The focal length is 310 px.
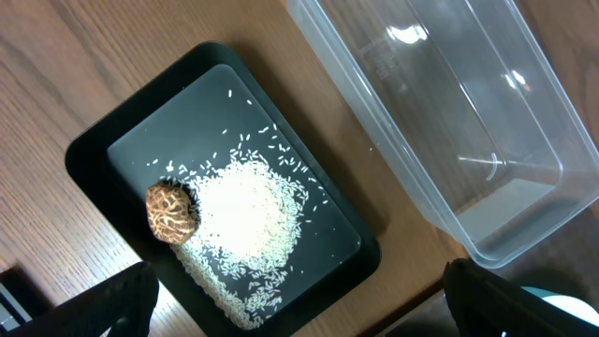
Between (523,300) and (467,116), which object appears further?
(467,116)

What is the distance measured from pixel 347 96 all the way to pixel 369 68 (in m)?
0.044

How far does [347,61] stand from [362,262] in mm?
208

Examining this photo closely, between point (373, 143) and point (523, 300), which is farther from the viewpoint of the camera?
point (373, 143)

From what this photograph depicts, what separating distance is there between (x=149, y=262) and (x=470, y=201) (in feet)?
1.137

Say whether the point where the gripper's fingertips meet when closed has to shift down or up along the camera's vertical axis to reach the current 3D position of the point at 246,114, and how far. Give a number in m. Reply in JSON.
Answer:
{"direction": "up", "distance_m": 0.090}

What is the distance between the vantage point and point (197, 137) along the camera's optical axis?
31.5cm

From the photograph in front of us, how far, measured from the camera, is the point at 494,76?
0.284 meters

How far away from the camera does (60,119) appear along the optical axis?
1.007ft

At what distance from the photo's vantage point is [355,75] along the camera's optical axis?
0.801 feet

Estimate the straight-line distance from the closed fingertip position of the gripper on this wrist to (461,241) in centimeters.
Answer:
20.1

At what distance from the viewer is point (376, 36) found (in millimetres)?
320

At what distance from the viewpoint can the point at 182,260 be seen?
1.064 ft

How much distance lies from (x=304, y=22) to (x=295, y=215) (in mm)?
195

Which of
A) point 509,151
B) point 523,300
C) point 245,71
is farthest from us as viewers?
point 509,151

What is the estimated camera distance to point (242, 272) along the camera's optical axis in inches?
12.93

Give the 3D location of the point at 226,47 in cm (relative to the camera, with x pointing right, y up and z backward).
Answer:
(-7.2, 11.7, -29.2)

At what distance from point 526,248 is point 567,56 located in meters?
0.243

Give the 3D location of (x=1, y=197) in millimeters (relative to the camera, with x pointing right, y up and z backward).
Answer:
(-308, -30, -308)

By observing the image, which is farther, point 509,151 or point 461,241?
point 509,151

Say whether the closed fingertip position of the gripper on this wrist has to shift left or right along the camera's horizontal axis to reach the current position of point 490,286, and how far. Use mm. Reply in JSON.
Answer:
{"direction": "right", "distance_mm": 48}

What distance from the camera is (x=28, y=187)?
30.9 cm

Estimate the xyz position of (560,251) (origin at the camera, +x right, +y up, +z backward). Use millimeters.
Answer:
(302, -96, -352)

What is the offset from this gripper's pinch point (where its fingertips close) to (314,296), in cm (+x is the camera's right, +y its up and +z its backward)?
(1.4, -10.5, -23.5)

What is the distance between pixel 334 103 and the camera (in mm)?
325

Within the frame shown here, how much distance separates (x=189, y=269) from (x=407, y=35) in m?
0.342

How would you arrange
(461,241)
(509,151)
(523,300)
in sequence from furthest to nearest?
(509,151) → (461,241) → (523,300)
